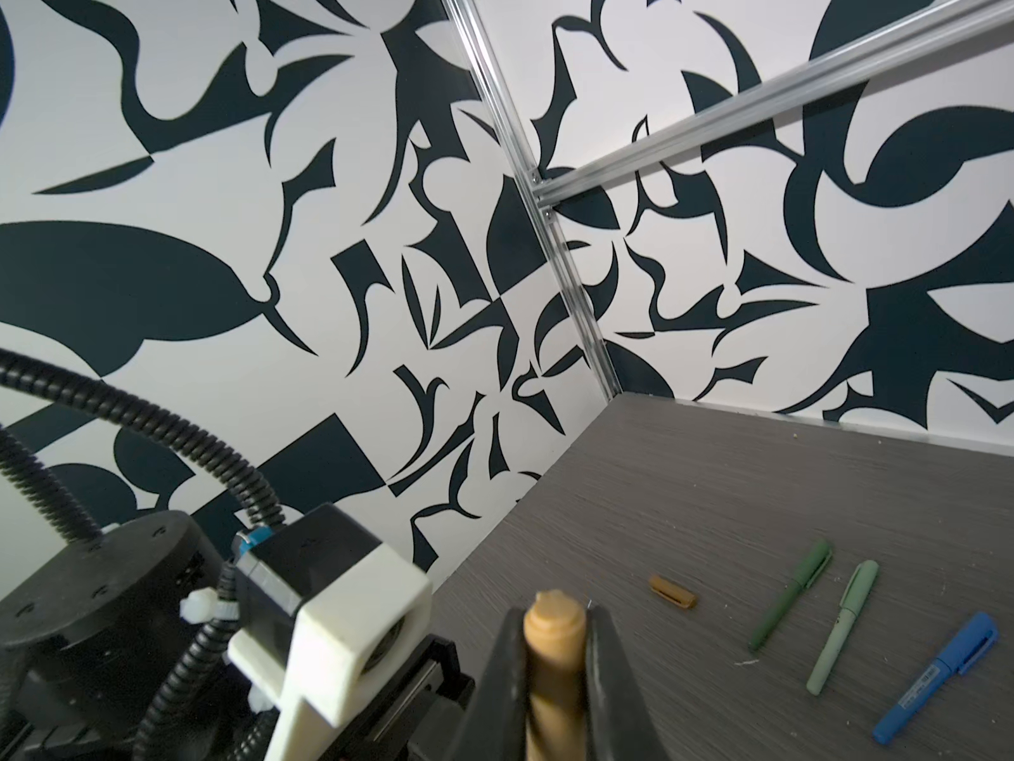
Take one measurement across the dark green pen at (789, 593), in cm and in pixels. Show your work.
True span ≈ 13.5 cm
Endpoints: (748, 645), (830, 543)
Span in the image = √((830 − 748)² + (645 − 543)²) = 131 px
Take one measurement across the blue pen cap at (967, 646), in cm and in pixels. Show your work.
True span ≈ 5.4 cm
Endpoints: (948, 667), (992, 620)
Span in the image = √((992 − 948)² + (667 − 620)²) = 64 px
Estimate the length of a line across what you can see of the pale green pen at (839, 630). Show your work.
True span ≈ 13.5 cm
Endpoints: (811, 693), (871, 560)
Span in the image = √((871 − 811)² + (693 − 560)²) = 146 px
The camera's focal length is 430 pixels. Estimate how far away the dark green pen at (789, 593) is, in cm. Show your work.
Depth = focal length × true span / span in the image = 430 × 13.5 / 131 = 44.3 cm
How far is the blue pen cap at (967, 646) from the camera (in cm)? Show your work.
Depth = focal length × true span / span in the image = 430 × 5.4 / 64 = 36.3 cm
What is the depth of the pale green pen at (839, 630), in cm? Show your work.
Depth = focal length × true span / span in the image = 430 × 13.5 / 146 = 39.8 cm
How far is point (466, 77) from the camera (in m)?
0.700
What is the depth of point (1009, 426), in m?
0.479
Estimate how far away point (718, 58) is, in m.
0.480
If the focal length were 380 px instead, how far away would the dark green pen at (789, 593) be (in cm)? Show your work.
Depth = focal length × true span / span in the image = 380 × 13.5 / 131 = 39.2 cm
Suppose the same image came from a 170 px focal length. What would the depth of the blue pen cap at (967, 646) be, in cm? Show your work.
Depth = focal length × true span / span in the image = 170 × 5.4 / 64 = 14.3 cm
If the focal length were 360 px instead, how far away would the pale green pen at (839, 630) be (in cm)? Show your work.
Depth = focal length × true span / span in the image = 360 × 13.5 / 146 = 33.3 cm
